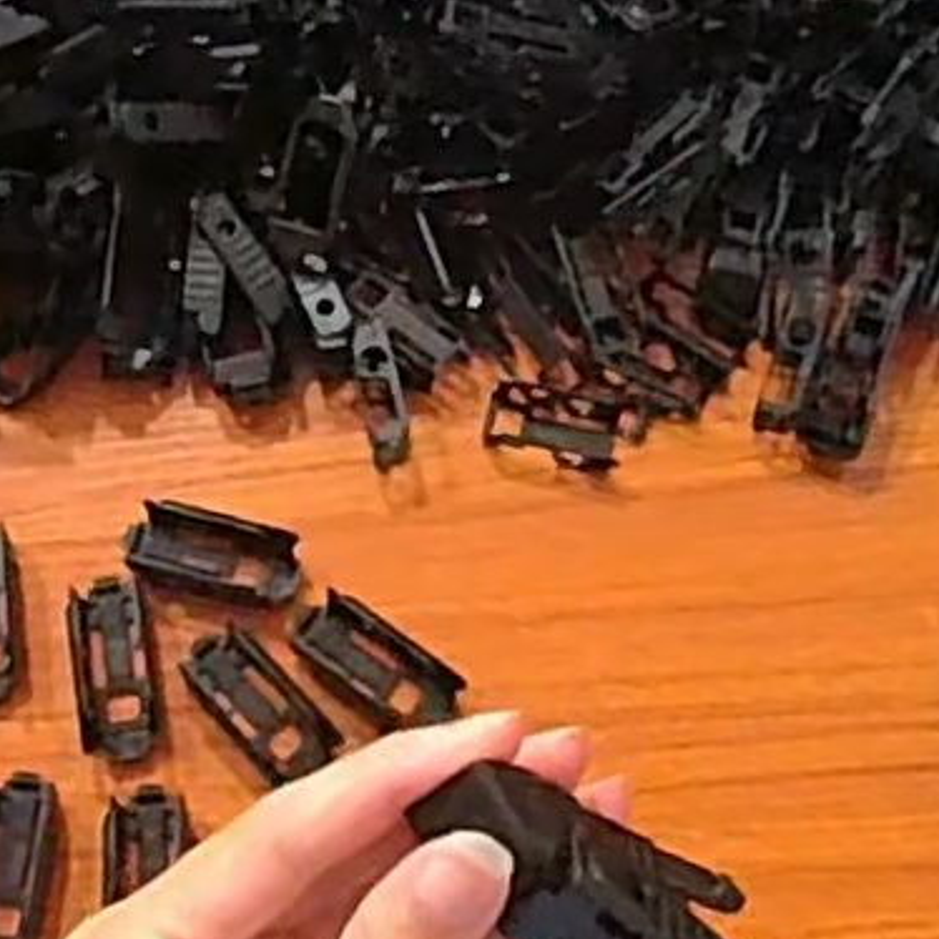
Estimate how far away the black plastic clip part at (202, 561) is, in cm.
42.5
